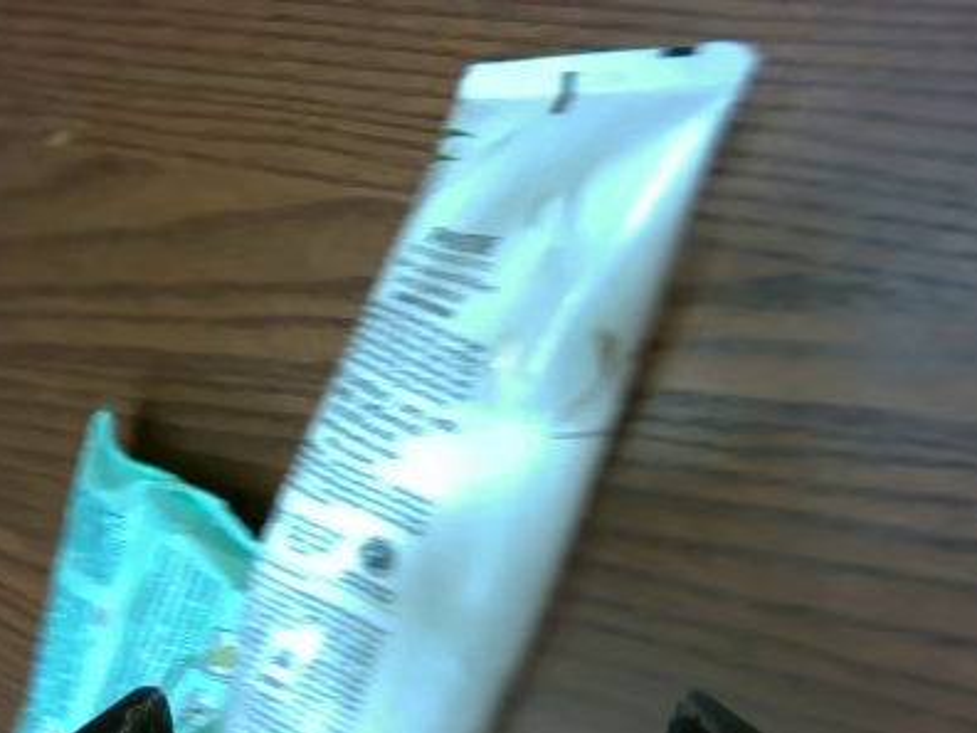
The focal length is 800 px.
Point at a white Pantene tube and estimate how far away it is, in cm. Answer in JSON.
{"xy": [435, 489], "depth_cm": 14.9}
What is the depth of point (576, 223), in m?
0.142
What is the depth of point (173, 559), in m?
0.187
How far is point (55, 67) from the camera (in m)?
0.227
